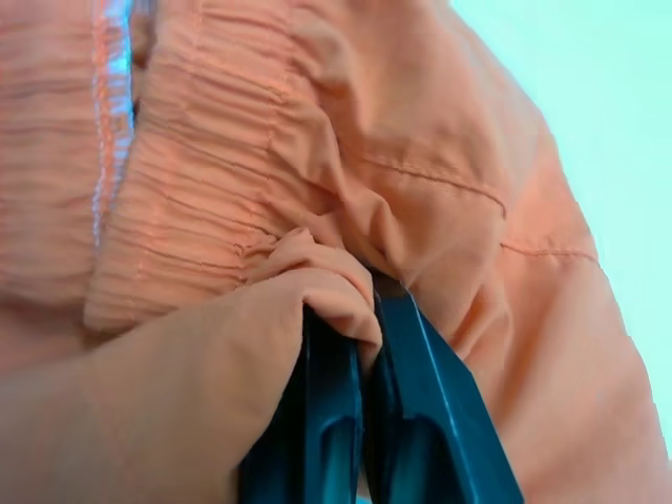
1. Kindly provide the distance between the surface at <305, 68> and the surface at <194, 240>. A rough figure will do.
Approx. 4 cm.
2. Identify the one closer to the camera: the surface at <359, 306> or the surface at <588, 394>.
The surface at <359, 306>.
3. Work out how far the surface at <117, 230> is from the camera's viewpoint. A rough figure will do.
Approx. 7 cm.
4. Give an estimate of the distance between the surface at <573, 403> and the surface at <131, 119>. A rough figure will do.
Approx. 11 cm.
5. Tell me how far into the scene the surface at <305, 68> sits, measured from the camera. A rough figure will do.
Approx. 9 cm.
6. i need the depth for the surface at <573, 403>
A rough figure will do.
Approx. 9 cm.
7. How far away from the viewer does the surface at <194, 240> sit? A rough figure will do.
Approx. 8 cm.
